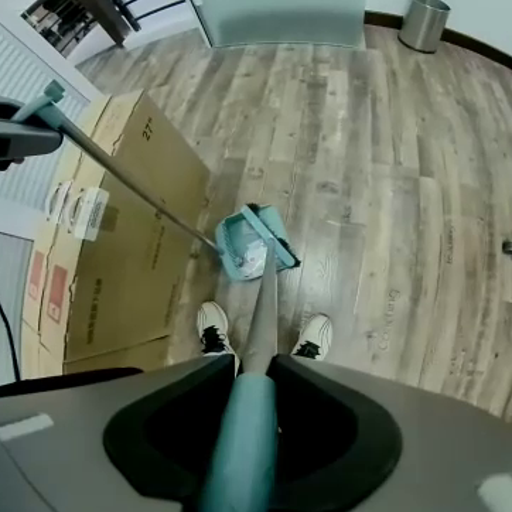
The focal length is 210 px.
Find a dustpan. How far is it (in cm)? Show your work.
Location: (243, 235)
Endpoints: (221, 251), (284, 231)
Size in pixels = sqrt((284 - 221)^2 + (251 - 231)^2) = 66 px
True size: about 23.1 cm
Depth = focal length * true size / size in pixels = 210 * 23.1 / 66 = 73.5 cm
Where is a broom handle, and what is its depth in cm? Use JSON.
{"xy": [86, 147], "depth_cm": 20.4}
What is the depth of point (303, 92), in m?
0.830
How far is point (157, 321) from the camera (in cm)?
66.5
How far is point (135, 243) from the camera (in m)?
0.521
